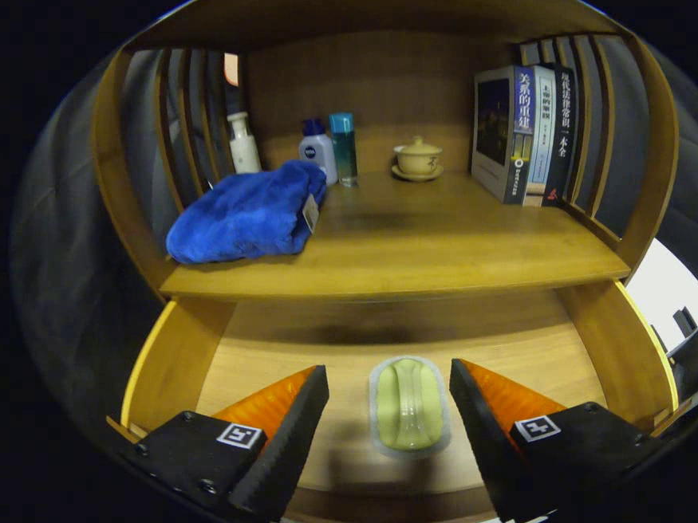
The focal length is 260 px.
Please tell me whether the white bottle at (243, 143) or the blue folded towel at (243, 214) is farther from the camera.

the white bottle

What's the depth of the saucer at (417, 177) in this frame?

16.7 inches

Checking: how far is the spot at (426, 214) from my camera right now?

12.8 inches

Find the distance between the spot at (168, 292) and the camera.

10.2 inches

Please compute the straight-line distance between the teal bottle at (344, 147) and the spot at (379, 387).

16.0 inches

What distance separates the teal bottle at (344, 147) from the camera?

16.0 inches

The spot at (222, 151) vs the countertop at (427, 246), which is nearer the lens?

the countertop at (427, 246)

I'd like to know the distance between the white bottle at (243, 143) and the countertop at (427, 246).

14.6 inches

